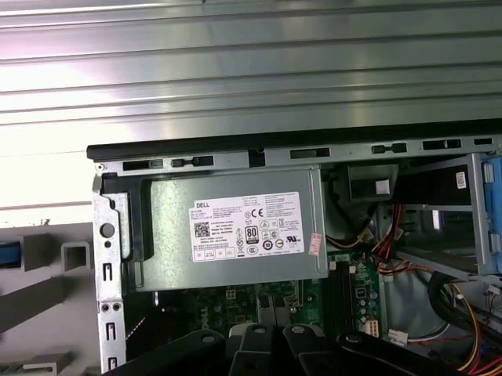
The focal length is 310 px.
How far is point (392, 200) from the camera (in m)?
0.339
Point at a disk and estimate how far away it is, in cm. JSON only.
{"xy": [6, 255], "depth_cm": 31.0}
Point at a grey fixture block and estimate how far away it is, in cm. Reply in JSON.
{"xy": [71, 254], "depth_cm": 33.1}
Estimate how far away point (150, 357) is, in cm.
9.3
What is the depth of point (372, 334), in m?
0.342
